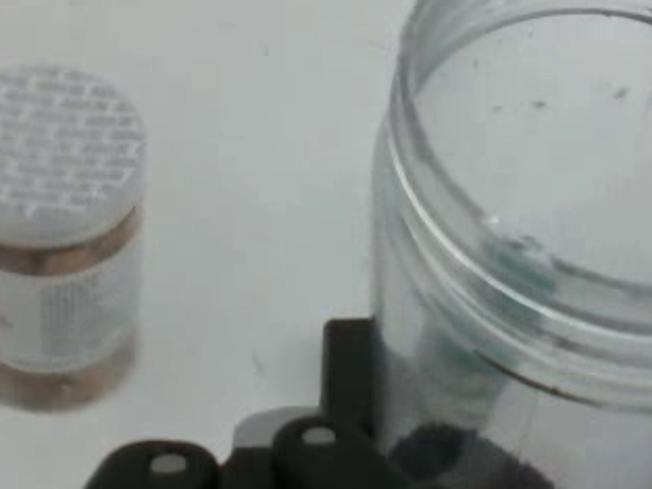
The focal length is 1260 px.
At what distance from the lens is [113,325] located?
1.471 feet

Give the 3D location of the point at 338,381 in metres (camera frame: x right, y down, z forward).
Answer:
(0.002, 0.019, 0.171)

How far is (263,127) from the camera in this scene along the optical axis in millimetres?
575

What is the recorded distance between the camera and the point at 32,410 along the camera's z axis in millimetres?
474

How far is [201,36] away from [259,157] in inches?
3.06

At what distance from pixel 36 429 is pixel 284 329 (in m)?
0.105

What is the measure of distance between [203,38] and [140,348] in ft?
0.574

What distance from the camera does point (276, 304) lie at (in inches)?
20.41

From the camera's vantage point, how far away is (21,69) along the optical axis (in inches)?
16.32

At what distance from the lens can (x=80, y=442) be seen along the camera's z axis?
1.544 feet

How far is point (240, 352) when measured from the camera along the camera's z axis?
0.503 m

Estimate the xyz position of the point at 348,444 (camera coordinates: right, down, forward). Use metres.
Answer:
(0.003, 0.023, 0.143)

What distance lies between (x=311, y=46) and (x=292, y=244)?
0.396 feet

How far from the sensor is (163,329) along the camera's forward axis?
50.4 centimetres

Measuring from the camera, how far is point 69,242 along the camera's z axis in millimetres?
396

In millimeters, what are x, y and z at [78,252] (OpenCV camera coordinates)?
(-79, 3, 402)
